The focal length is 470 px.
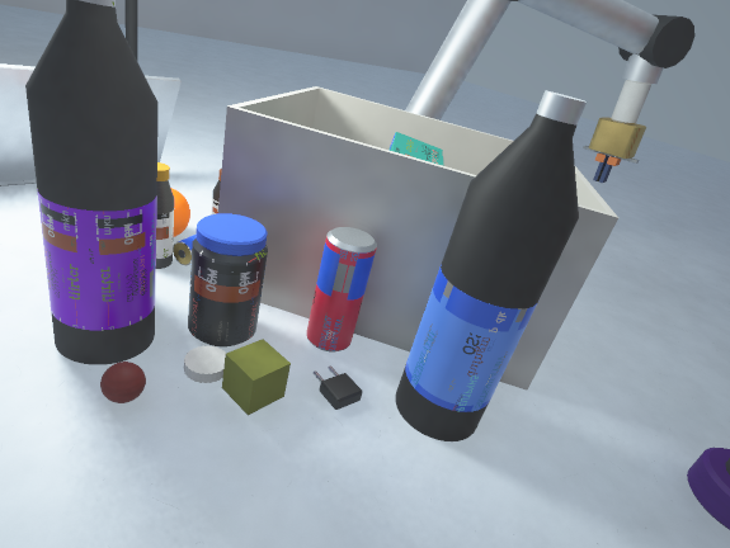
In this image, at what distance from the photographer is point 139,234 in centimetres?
38.9

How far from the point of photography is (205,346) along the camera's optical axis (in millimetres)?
464

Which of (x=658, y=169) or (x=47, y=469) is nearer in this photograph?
(x=47, y=469)

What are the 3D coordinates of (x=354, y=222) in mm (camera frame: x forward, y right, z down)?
(501, -11, -55)

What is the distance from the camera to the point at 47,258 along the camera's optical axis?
15.07 inches

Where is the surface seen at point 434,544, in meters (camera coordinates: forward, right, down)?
(0.350, 0.052, 0.204)

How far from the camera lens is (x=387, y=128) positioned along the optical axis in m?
0.737

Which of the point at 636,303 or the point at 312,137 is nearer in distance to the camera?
the point at 312,137

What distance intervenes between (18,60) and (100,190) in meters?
1.437

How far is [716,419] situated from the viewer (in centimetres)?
58.2

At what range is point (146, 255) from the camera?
408 mm

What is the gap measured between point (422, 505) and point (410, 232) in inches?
10.18

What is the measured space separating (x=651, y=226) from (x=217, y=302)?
4.418 feet

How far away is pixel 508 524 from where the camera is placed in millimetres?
381

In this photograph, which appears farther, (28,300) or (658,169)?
(658,169)

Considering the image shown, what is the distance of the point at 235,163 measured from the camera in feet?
1.644

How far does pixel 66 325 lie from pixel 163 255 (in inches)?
7.41
